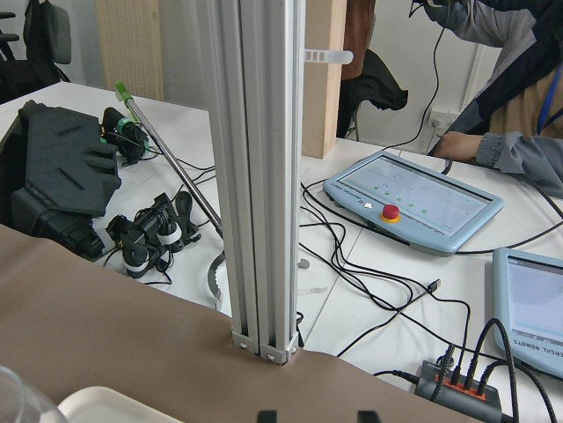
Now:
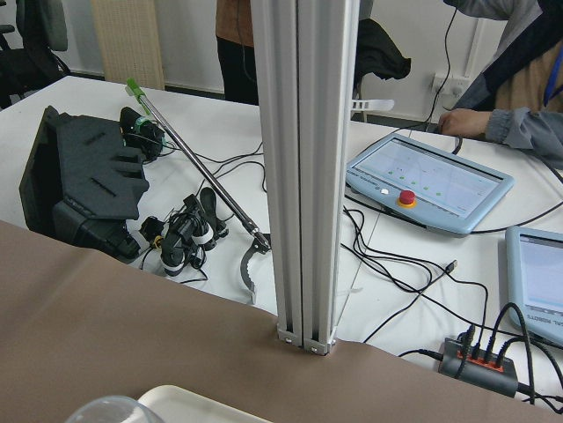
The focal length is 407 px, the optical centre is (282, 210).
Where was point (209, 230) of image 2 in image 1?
[177, 230]
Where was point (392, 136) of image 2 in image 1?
[381, 153]
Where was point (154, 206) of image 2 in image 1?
[126, 207]
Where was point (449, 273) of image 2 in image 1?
[432, 292]
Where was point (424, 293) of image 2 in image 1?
[403, 311]
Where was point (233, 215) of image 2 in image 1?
[208, 221]
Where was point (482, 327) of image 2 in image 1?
[463, 349]
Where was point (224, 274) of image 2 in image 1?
[191, 280]
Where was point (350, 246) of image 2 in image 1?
[328, 259]
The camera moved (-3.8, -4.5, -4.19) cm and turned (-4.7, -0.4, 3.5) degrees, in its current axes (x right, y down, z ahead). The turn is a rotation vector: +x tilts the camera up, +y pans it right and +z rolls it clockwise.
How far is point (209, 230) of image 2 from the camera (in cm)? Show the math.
Same point in image 1: (177, 230)
Lens distortion: small
With the camera's turn undone = (177, 230) rotated by (4.7, 0.4, -3.5) degrees = (181, 203)
Parallax in x = 181 − 209 = -28 px
Pixels from centre = 181 − 282 = -101 px
Depth = (focal length × move right − pixels from centre × move ahead) / parallax = (407 × (-3.8) − (-101) × (-4.19)) / (-28) = (-1546.6 − 423.19) / (-28) = -1969.79 / (-28) = 70.3 cm
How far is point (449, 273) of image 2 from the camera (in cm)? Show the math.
Same point in image 1: (432, 292)
Lens distortion: small
With the camera's turn undone = (432, 292) rotated by (4.7, 0.4, -3.5) degrees = (437, 249)
Parallax in y = 249 − 273 = -24 px
Pixels from centre = 249 − 210 = 39 px
Depth = (focal length × move down − pixels from centre × move ahead) / parallax = (407 × (-4.5) − 39 × (-4.19)) / (-24) = (-1831.5 − (-163.41)) / (-24) = -1668.09 / (-24) = 69.5 cm
